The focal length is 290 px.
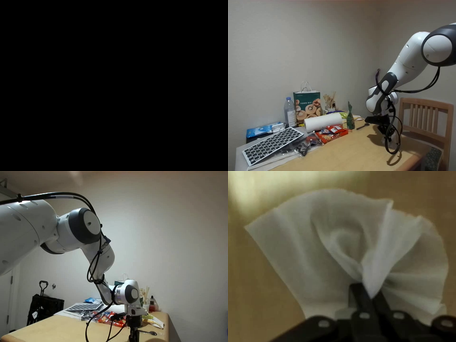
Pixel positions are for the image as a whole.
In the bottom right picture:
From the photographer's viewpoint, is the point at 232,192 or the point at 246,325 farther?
the point at 246,325

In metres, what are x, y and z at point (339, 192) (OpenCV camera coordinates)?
(-0.002, -0.032, 0.149)

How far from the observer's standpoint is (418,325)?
0.125 metres

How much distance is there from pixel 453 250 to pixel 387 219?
38mm

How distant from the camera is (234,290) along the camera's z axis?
0.186m

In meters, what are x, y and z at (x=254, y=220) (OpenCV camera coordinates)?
(-0.049, -0.020, 0.162)

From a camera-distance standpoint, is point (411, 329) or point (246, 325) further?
point (246, 325)

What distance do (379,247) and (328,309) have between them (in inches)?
2.10

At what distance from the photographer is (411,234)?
0.478 ft

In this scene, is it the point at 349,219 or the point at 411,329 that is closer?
the point at 411,329

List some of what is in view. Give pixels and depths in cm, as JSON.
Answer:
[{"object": "white cloth", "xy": [297, 252], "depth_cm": 16.7}]

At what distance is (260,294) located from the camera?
18.5 cm

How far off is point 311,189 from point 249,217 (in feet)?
0.129

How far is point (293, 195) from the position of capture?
15.4cm

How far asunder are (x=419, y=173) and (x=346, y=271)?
0.201 ft

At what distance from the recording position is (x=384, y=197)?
14.8cm

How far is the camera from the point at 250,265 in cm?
17.6

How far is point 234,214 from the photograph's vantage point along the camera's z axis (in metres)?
0.163
